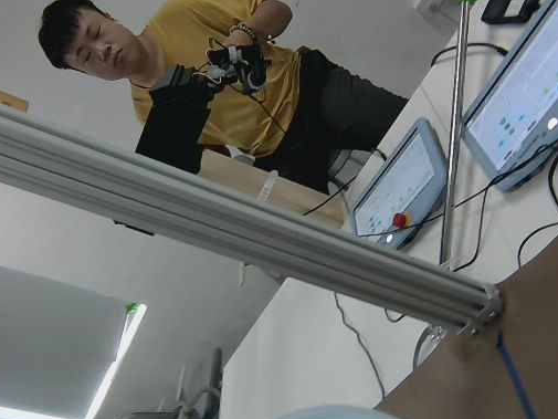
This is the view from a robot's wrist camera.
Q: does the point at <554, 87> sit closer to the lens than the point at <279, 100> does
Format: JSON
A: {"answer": true}
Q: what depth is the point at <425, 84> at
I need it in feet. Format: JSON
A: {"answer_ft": 3.8}
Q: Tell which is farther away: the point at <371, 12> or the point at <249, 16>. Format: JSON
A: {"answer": "point at <371, 12>"}
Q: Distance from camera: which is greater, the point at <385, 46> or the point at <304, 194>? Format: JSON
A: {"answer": "point at <385, 46>"}
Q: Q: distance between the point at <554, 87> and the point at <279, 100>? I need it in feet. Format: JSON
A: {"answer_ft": 3.1}
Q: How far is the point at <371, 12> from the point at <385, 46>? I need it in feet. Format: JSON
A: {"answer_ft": 0.6}
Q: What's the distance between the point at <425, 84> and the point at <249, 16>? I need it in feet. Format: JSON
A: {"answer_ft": 2.0}
